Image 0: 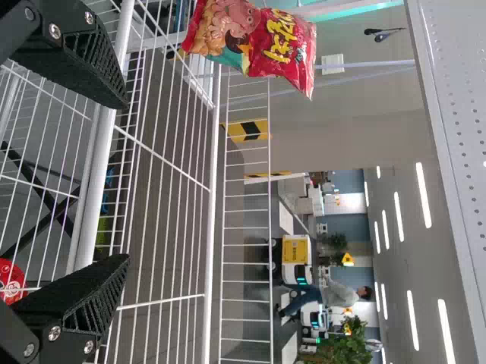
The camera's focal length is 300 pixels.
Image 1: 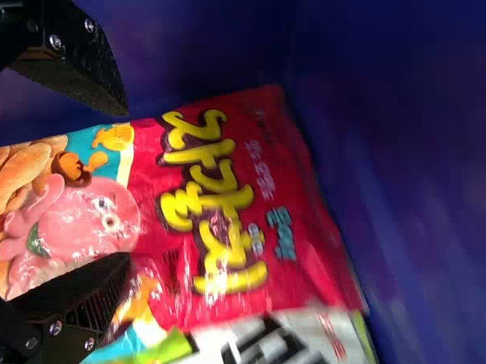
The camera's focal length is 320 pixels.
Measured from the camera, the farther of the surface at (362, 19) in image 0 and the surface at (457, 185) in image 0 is the surface at (362, 19) in image 0.
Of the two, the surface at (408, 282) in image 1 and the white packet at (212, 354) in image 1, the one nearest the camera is the surface at (408, 282) in image 1.
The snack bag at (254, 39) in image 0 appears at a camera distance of 47.8 cm.
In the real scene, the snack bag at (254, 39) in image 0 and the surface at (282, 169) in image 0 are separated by 181.4 cm, point to point.
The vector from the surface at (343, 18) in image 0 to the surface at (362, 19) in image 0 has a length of 10.9 cm.
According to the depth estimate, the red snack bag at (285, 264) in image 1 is 17.7 cm from the camera.
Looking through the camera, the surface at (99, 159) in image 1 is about 19.2 cm away.
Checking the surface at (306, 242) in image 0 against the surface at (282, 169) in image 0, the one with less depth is the surface at (282, 169) in image 0.
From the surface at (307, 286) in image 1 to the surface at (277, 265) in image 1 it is 2.2 cm.
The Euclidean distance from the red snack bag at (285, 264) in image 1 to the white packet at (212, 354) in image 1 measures 6.8 cm.
